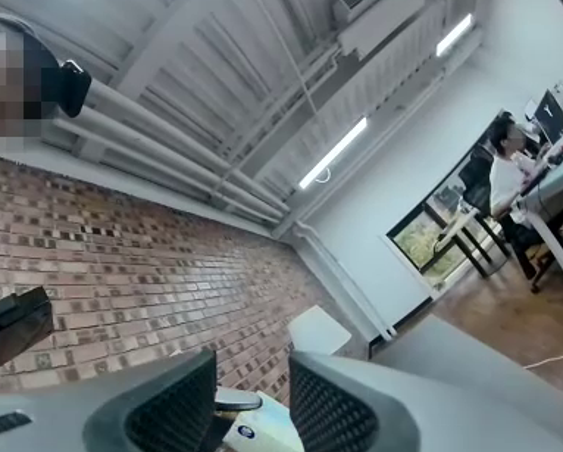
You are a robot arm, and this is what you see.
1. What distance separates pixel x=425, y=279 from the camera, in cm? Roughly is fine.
Roughly 330 centimeters
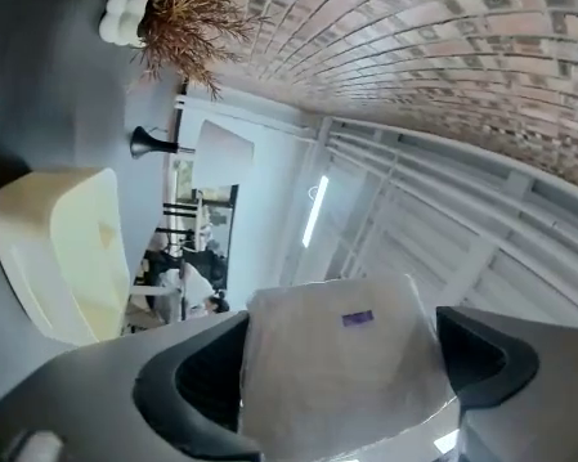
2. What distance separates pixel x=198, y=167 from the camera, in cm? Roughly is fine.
Roughly 54 centimeters
